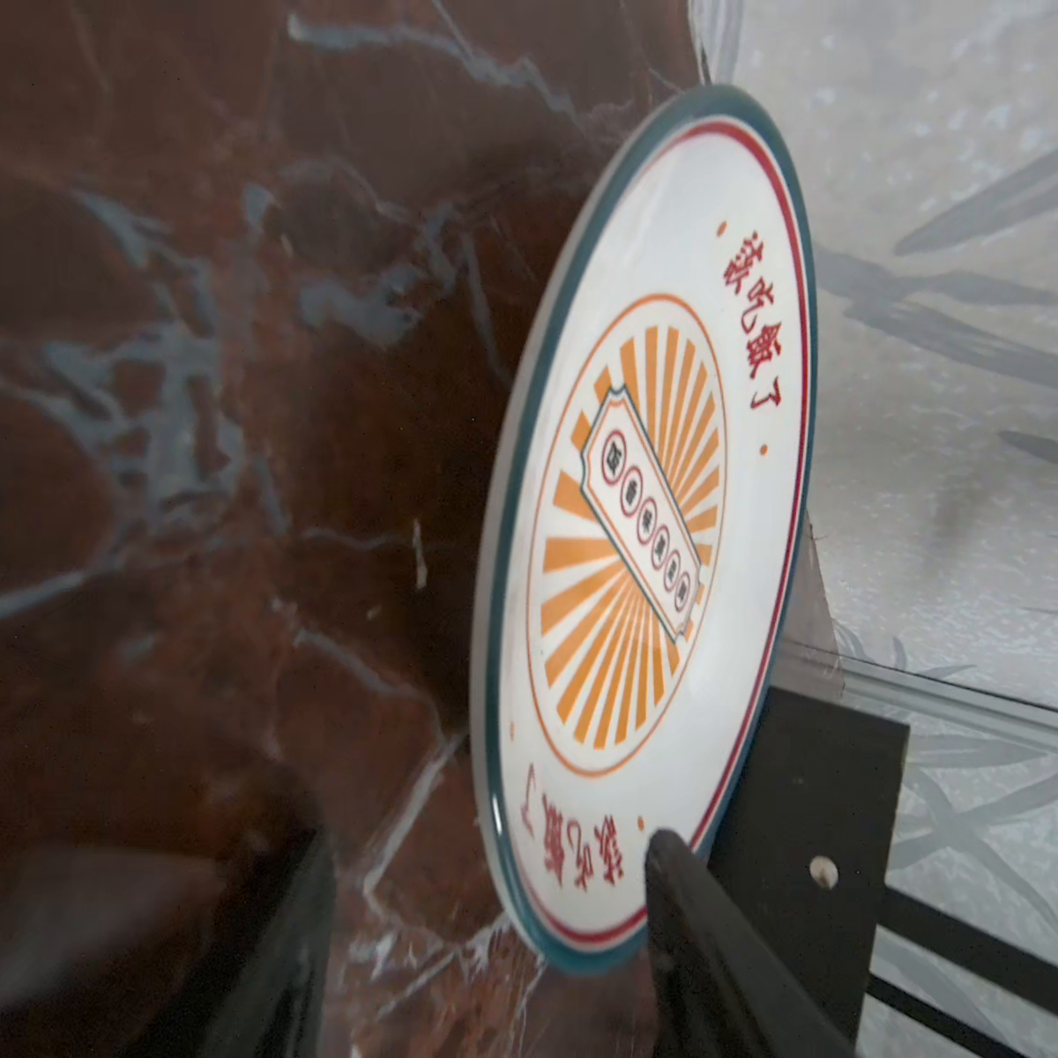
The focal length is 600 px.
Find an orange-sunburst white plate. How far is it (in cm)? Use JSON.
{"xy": [655, 438], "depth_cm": 16.3}
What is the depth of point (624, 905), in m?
0.16
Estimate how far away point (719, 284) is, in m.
0.17
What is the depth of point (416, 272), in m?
0.09
